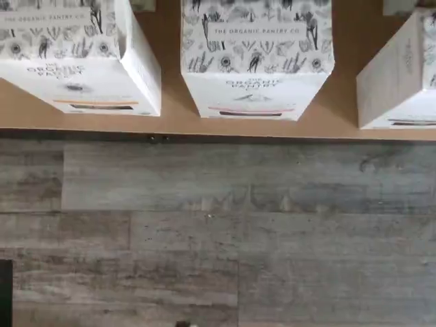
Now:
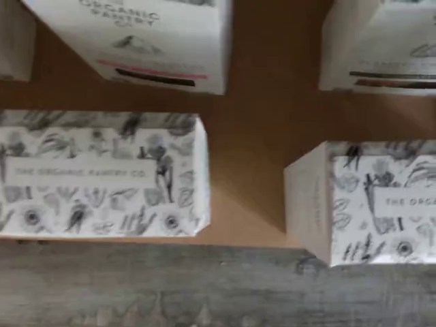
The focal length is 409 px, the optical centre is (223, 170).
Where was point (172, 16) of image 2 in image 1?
out of view
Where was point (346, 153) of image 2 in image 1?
[431, 15]
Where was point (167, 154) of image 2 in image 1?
[314, 17]
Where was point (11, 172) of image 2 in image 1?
[212, 32]
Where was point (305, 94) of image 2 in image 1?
[372, 19]
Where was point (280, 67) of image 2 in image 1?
out of view
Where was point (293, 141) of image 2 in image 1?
[363, 56]
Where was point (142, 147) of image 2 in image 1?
[297, 13]
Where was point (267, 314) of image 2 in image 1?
[336, 202]
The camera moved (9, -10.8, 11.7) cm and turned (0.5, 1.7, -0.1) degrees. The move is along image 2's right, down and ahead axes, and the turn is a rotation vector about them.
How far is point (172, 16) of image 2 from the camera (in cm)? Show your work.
Same point in image 1: out of view, so can't triangulate
Estimated depth: about 24.3 cm
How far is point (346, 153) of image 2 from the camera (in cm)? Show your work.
Same point in image 1: (431, 15)
Lens distortion: small
Corrected for the turn = (431, 15) rotated by (-0.5, -1.7, 0.1) degrees = (416, 22)
Parallax in y = 22 - 153 = -131 px
Pixels from centre = 22 - 170 = -148 px
Depth = (focal length * move down - pixels from centre * move ahead) / parallax = (409 * (-10.8) - (-148) * 11.7) / (-131) = (-4417.2 - (-1731.6)) / (-131) = -2685.6 / (-131) = 20.5 cm
